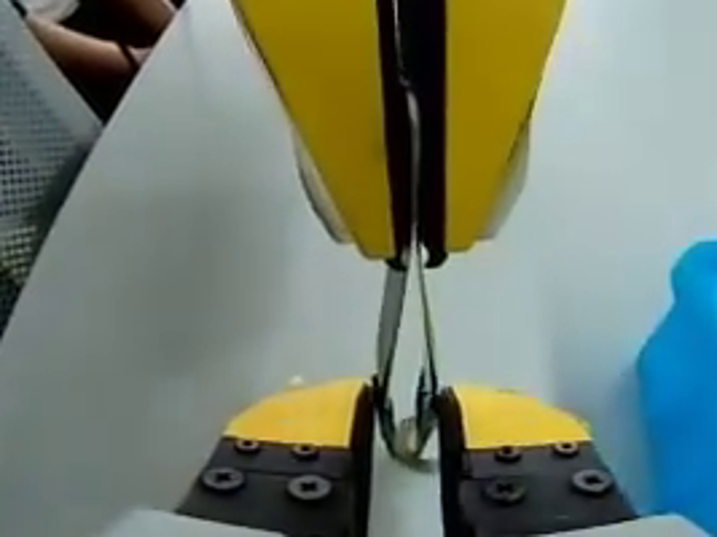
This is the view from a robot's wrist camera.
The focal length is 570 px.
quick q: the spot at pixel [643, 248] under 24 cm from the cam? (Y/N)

Y.

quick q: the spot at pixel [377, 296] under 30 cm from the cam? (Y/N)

Y.

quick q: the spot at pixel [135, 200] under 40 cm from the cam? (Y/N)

Y.

